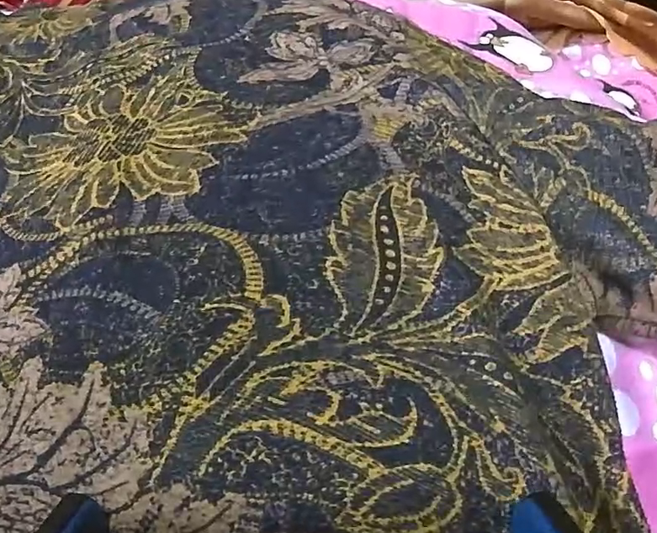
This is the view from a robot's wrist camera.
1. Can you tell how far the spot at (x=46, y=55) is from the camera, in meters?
0.226 meters
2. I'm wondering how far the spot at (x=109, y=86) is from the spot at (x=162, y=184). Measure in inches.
2.9 inches
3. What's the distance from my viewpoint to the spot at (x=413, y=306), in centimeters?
14.3 centimeters
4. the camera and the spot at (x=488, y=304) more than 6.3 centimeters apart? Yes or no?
yes
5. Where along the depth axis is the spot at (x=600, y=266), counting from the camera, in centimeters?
15.5 centimeters
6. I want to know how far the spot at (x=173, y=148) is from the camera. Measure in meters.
0.182 meters
